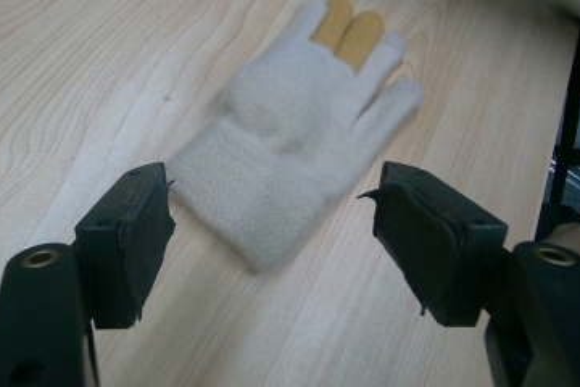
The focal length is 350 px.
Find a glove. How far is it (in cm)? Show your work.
Pixel: (281, 153)
Endpoints: (237, 75), (357, 178)
Apparent span = √((357 - 237)² + (178 - 75)²) = 158 px
Real span ≈ 9.0 cm
Depth = focal length × real span / apparent span = 350 × 9.0 / 158 = 19.9 cm
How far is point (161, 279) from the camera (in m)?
0.165
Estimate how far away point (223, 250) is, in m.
0.175
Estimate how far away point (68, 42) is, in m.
0.206
